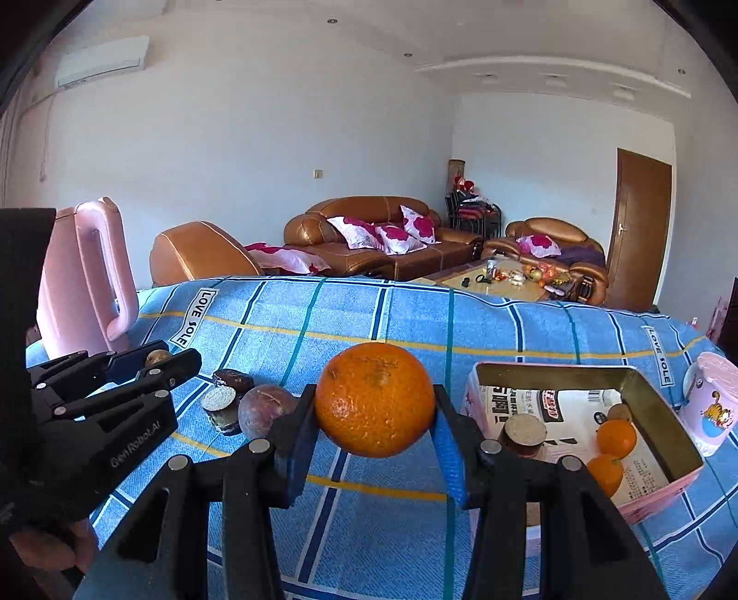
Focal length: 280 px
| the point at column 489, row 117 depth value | 324.5 centimeters |
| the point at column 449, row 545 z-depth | 12.3 centimeters |
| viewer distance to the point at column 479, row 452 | 7.3 centimeters |
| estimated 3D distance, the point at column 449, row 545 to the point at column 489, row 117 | 479.2 centimeters |
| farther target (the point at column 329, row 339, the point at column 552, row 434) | the point at column 329, row 339 |
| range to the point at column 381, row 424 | 9.0 centimeters |
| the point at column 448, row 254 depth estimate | 266.4 centimeters |
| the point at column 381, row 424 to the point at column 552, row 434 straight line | 19.7 centimeters |
